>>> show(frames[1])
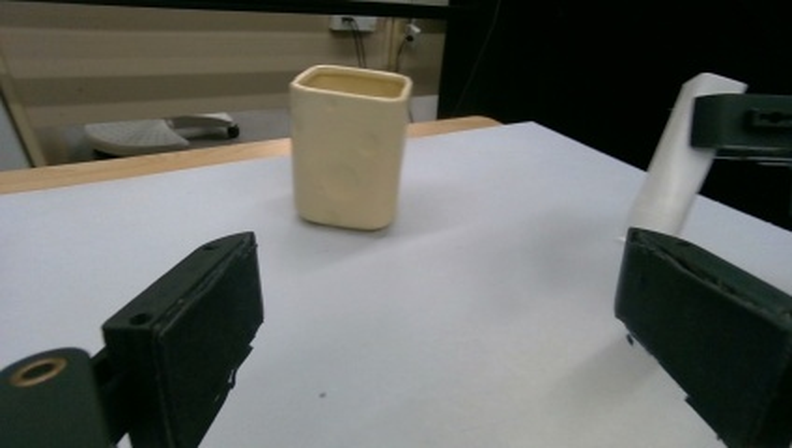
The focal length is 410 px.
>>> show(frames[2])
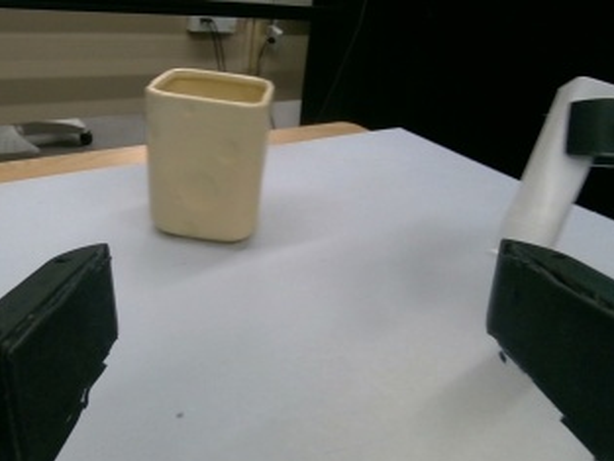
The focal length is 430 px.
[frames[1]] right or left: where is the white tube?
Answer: right
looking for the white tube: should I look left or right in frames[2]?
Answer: right
